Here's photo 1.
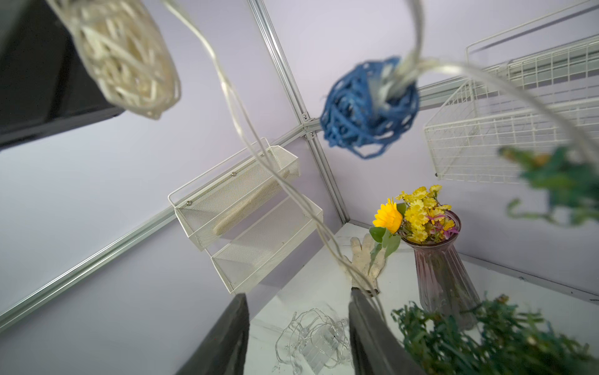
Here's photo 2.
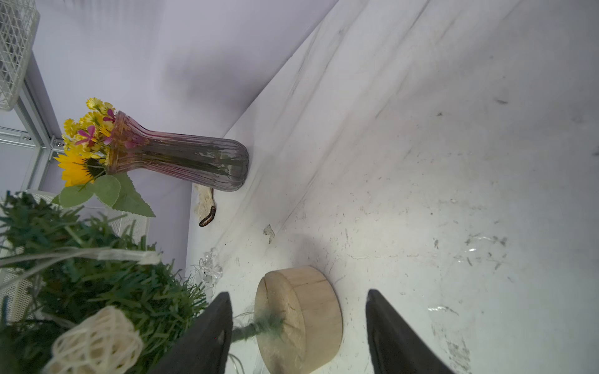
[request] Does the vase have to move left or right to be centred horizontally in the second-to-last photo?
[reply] left
